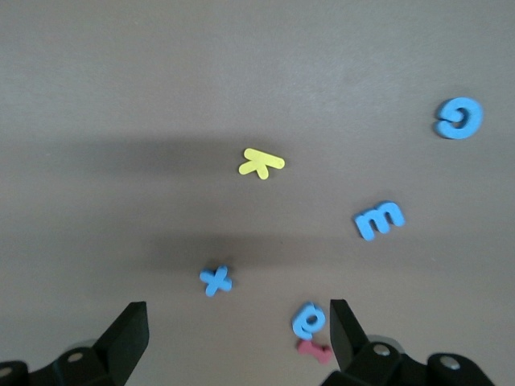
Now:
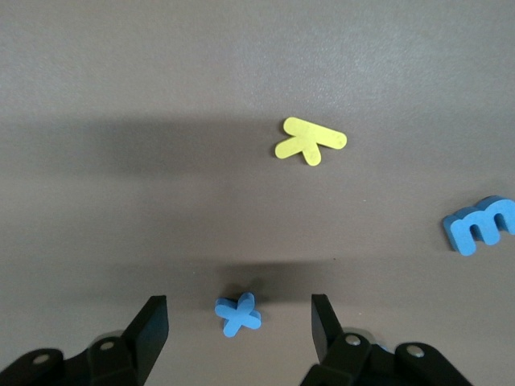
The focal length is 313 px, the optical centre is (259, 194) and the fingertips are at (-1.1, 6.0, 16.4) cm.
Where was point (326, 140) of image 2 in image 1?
[271, 163]
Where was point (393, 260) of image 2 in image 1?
[321, 243]
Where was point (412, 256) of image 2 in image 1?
[333, 241]
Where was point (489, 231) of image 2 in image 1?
[381, 223]
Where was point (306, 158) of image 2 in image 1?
[259, 174]
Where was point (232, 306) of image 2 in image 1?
[211, 274]
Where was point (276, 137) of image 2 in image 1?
[239, 160]
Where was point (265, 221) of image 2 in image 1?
[233, 215]
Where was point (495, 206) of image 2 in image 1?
[384, 207]
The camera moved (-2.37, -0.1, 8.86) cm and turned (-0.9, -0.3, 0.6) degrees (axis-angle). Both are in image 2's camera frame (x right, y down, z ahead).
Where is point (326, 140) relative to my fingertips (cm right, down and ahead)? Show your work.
In image 1: (271, 163)
Lens distortion: small
Without the rotation = (271, 163) rotated by (0.9, 0.3, -0.6) degrees = (272, 158)
Shift in x = 272 - 326 = -54 px
Pixels from centre = 272 - 259 = 13 px
Depth = (focal length × move right - pixels from centre × move ahead) / shift = (313 × (-2.37) - 13 × 8.86) / (-54) = (-741.81 - 115.18) / (-54) = -856.99 / (-54) = 15.9 cm
Right of the camera = (x - centre x) × depth / focal length = (326 - 259) × 15.9 / 313 = 3.4 cm
Down from the camera = (y - centre y) × depth / focal length = (140 - 194) × 15.9 / 313 = -2.7 cm
From the fingertips = (right, down, depth) - fingertips = (3.4, -2.7, 15.9) - (-1.1, 6.0, 16.4) = (4.5, -8.7, -0.5) cm
Between the fingers? no
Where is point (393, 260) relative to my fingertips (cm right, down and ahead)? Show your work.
In image 1: (321, 243)
Lens distortion: small
Without the rotation = (321, 243) rotated by (0.9, 0.3, -0.6) degrees = (323, 237)
Shift in x = 323 - 393 = -70 px
Pixels from centre = 323 - 259 = 64 px
Depth = (focal length × move right - pixels from centre × move ahead) / shift = (313 × (-2.37) - 64 × 8.86) / (-70) = (-741.81 - 567.04) / (-70) = -1308.85 / (-70) = 18.7 cm
Right of the camera = (x - centre x) × depth / focal length = (393 - 259) × 18.7 / 313 = 8.0 cm
Down from the camera = (y - centre y) × depth / focal length = (260 - 194) × 18.7 / 313 = 3.9 cm
From the fingertips = (right, down, depth) - fingertips = (8.0, 3.9, 18.7) - (-1.1, 6.0, 16.4) = (9.1, -2.1, 2.3) cm
Between the fingers? no
